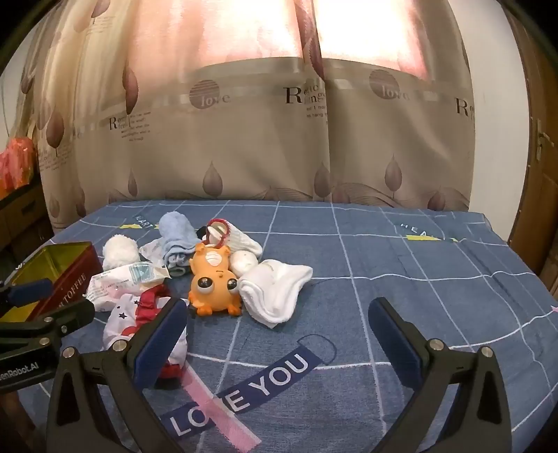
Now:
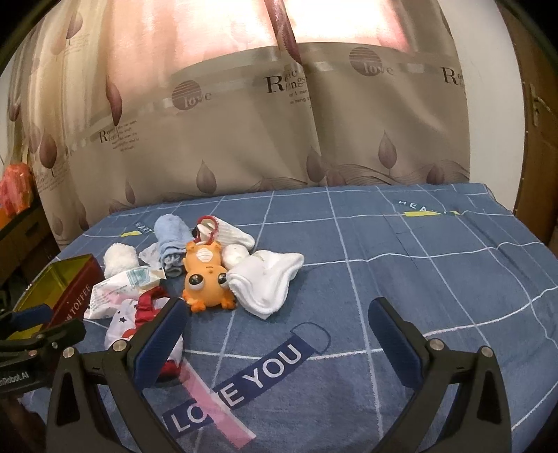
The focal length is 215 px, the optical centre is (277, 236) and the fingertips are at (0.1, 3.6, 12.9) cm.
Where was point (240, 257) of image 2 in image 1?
[250, 264]
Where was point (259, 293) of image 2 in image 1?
[269, 302]
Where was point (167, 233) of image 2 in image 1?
[174, 231]
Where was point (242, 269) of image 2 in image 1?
[254, 276]
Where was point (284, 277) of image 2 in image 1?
[294, 288]
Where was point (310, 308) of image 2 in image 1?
[317, 321]
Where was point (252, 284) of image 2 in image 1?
[263, 292]
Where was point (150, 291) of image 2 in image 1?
[153, 288]
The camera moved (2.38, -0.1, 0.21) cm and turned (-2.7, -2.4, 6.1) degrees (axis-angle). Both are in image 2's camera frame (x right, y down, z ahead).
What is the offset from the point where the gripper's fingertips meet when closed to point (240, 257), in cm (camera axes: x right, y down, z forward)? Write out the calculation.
Match in image 1: (250, 264)
Lens distortion: small
With the camera's turn undone = (250, 264) rotated by (2.7, 2.4, -6.1) degrees = (262, 256)
Parallax in x = 262 - 240 = 22 px
Pixels from centre = 262 - 277 = -15 px
Depth = (focal length * move right - pixels from centre * move ahead) / parallax = (215 * 2.38 - (-15) * 0.21) / 22 = (511.7 - (-3.15)) / 22 = 514.85 / 22 = 23.4 cm
Right of the camera = (x - centre x) * depth / focal length = (240 - 277) * 23.4 / 215 = -4.0 cm
Down from the camera = (y - centre y) * depth / focal length = (257 - 236) * 23.4 / 215 = 2.3 cm
From the fingertips = (right, down, depth) - fingertips = (-4.0, 2.3, 23.4) - (0.1, 3.6, 12.9) = (-4.1, -1.3, 10.5) cm
Between the fingers? no
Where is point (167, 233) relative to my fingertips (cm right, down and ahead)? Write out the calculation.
Match in image 1: (174, 231)
Lens distortion: too large to triangulate
Depth ~ 28.2 cm
Right of the camera ~ -15.9 cm
Down from the camera ~ -0.4 cm
From the fingertips = (right, down, depth) - fingertips = (-15.9, -0.4, 28.2) - (0.1, 3.6, 12.9) = (-16.0, -4.0, 15.3) cm
Between the fingers? no
